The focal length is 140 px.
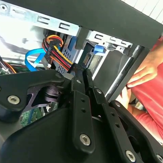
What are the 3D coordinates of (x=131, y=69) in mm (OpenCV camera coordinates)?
(81, -19, 227)

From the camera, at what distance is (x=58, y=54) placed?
0.517ft

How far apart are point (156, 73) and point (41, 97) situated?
19.32 inches

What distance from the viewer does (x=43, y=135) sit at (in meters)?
0.062

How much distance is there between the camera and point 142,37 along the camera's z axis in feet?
0.627

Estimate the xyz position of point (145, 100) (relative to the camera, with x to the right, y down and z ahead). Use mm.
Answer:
(342, 101, 749)

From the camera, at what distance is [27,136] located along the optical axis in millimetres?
57

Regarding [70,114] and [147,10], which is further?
[147,10]

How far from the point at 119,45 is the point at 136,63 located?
55 millimetres

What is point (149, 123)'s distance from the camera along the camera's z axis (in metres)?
0.744

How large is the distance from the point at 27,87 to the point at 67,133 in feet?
0.120

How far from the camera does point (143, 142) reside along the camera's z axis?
9.0 centimetres

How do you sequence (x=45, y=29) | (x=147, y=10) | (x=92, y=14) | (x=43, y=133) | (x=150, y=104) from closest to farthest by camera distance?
1. (x=43, y=133)
2. (x=92, y=14)
3. (x=45, y=29)
4. (x=147, y=10)
5. (x=150, y=104)

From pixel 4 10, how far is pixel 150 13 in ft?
1.430

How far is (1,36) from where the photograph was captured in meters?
0.258

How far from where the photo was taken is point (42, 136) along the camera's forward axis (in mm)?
62

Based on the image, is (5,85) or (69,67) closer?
(5,85)

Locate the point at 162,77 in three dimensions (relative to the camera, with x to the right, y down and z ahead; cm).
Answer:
(39.0, -1.9, 67.7)

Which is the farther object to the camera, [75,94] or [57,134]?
[75,94]

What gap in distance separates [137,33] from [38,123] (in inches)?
6.71

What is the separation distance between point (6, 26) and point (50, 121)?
0.259 meters

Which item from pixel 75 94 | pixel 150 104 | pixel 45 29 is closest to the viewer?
pixel 75 94

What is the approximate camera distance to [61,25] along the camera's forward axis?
0.429 ft
